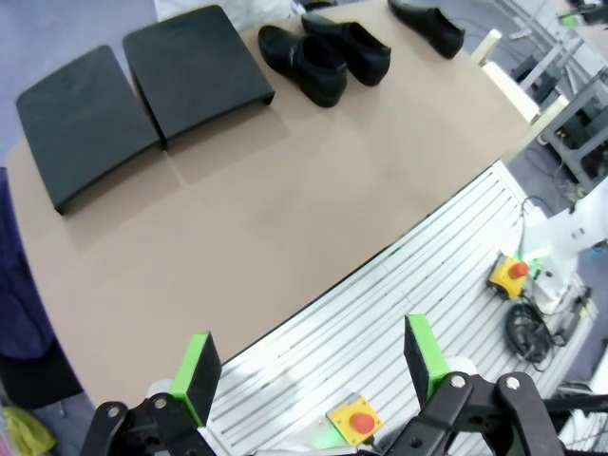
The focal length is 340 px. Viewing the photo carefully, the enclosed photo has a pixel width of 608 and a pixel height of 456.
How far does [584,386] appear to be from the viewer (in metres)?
0.636

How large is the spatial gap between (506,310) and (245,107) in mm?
768

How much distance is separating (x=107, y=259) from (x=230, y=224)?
215 millimetres

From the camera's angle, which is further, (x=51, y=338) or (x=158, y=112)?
(x=51, y=338)

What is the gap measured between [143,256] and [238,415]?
1.126ft

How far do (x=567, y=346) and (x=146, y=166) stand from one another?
112.5cm

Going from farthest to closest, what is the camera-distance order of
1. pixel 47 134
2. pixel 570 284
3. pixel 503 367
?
pixel 570 284, pixel 503 367, pixel 47 134

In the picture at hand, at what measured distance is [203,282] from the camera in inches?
20.42

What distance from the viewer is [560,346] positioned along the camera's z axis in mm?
706

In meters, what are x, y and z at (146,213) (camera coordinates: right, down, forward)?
(-0.267, -0.034, 0.537)

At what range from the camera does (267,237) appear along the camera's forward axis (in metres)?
0.562

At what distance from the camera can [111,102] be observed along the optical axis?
0.493m

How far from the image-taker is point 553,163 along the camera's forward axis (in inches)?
80.22

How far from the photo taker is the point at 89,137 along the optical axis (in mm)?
475

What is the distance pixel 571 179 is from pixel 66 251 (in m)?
2.895

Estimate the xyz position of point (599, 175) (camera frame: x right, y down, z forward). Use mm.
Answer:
(2193, -437, 1874)

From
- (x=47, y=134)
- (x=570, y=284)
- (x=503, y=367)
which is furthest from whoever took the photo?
(x=570, y=284)

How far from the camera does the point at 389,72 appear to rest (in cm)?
75.0

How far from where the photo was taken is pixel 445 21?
76.9 cm

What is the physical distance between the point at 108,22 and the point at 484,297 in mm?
2640

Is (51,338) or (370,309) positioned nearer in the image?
(370,309)

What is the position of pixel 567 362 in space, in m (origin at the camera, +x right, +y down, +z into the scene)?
(0.737, 0.362, 0.724)

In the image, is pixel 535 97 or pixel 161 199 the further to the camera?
pixel 535 97
